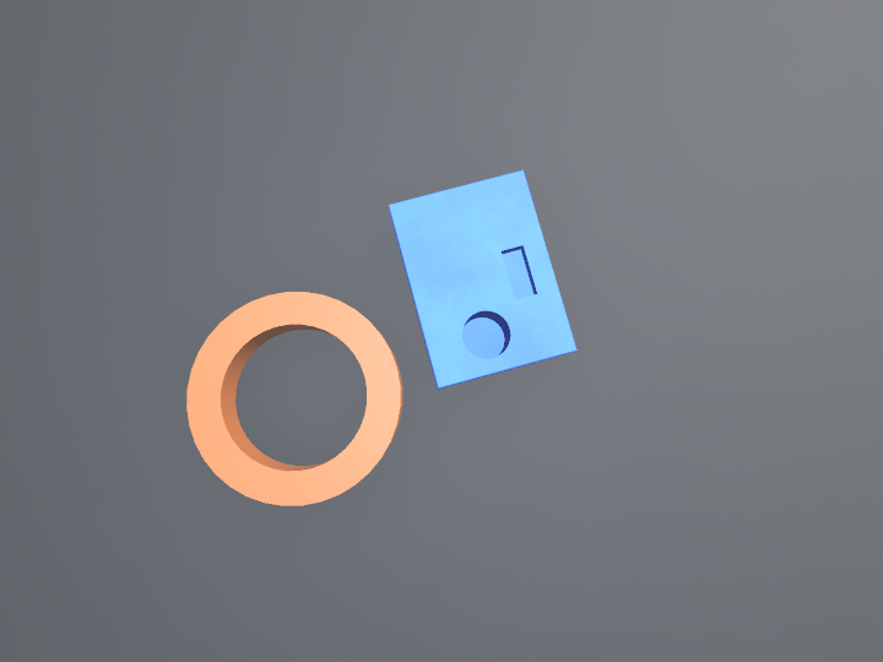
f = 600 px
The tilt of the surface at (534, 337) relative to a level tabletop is 0°.
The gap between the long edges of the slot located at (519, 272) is 12 millimetres.
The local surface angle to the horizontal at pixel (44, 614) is 0°.
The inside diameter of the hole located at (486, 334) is 25 millimetres.
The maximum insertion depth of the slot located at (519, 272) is 9 millimetres.
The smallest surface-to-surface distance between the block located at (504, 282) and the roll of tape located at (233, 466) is 18 millimetres.
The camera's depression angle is 84°.
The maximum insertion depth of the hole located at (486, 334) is 27 millimetres.
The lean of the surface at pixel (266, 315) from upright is 90°.
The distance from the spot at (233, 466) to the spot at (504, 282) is 169 millimetres.
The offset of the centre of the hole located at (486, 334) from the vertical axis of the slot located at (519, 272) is 37 millimetres.
